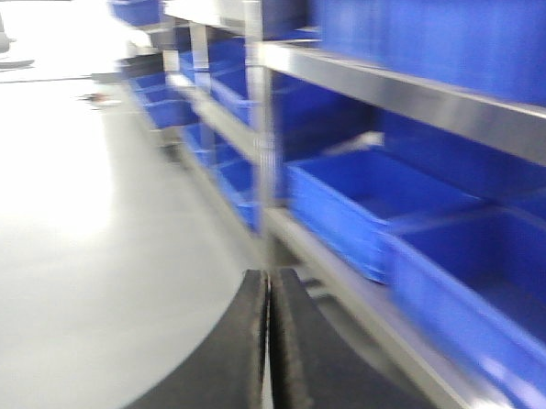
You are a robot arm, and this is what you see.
Depth reading at the surface at 495,211, in inches? Return JSON.
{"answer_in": 42.8}
Depth reading at the surface at 532,22, in inches? Return JSON.
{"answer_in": 23.6}
Depth reading at the surface at 543,187, in inches? Return JSON.
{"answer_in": 46.8}
Depth reading at the surface at 187,270, in inches? Return JSON.
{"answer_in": 73.8}
Depth reading at the surface at 77,270, in inches? Return JSON.
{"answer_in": 74.2}
Depth reading at the surface at 476,259, in inches? Return JSON.
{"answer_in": 42.6}
